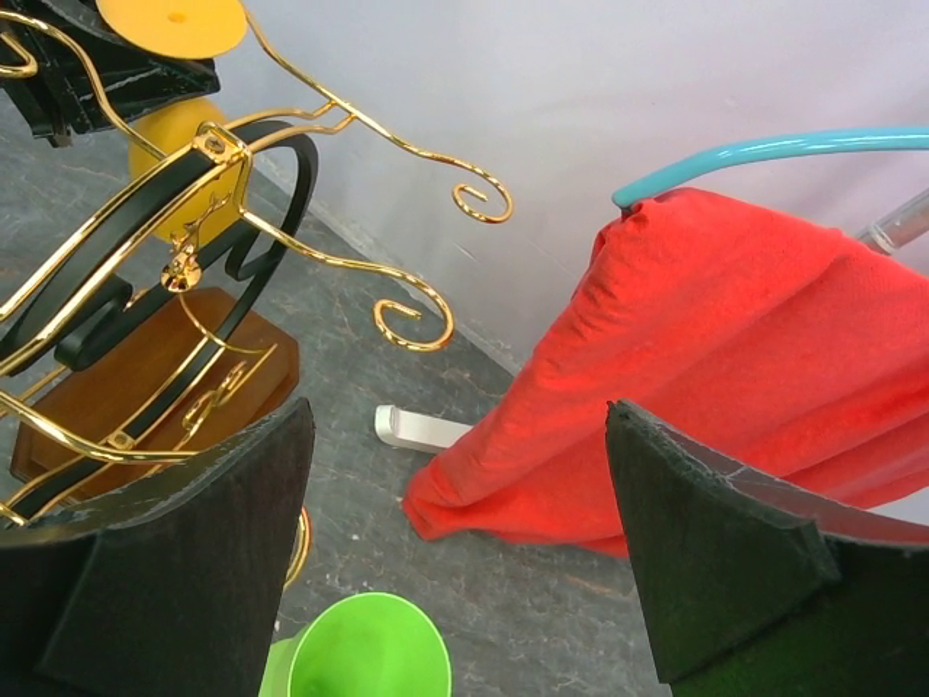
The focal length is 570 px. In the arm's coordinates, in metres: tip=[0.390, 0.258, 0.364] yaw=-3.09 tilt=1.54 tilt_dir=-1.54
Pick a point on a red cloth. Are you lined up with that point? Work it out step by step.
Red cloth: at (752, 325)
Spot straight below the gripper: (230, 638)
Gap right in the image ≈ 0.188 m
Gap up in the image ≈ 0.115 m
Image right, in the arm's axes = (cos(yaw), sin(yaw)) = (cos(-3.09), sin(-3.09)) = (-0.999, -0.052)
Image up, in the arm's axes = (-sin(yaw), cos(yaw)) = (0.052, -0.999)
Move = gap right × image right + gap up × image up = 0.188 × (-0.999, -0.052) + 0.115 × (0.052, -0.999) = (-0.182, -0.125) m
New position = tip + move = (0.390, 0.258) + (-0.182, -0.125) = (0.208, 0.133) m
Length of the move = √((-0.182)² + (-0.125)²) = 0.221 m
Lined up (within 0.02 m)? 0.221 ≥ 0.02, so no
